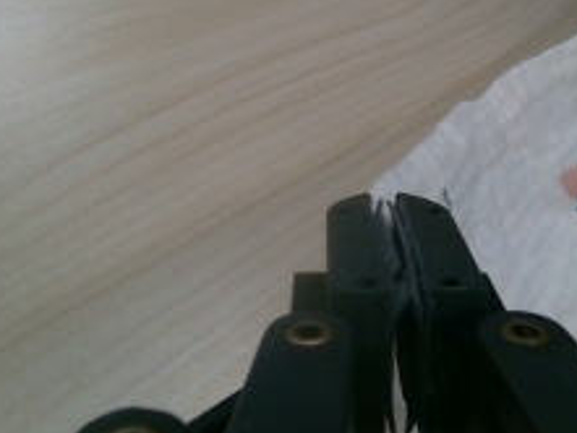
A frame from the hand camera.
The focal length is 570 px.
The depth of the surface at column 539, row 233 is 20cm.
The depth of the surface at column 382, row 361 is 8cm.
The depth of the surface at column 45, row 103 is 19cm.
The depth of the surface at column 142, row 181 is 18cm.
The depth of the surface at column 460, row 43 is 27cm.
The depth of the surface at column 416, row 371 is 8cm.
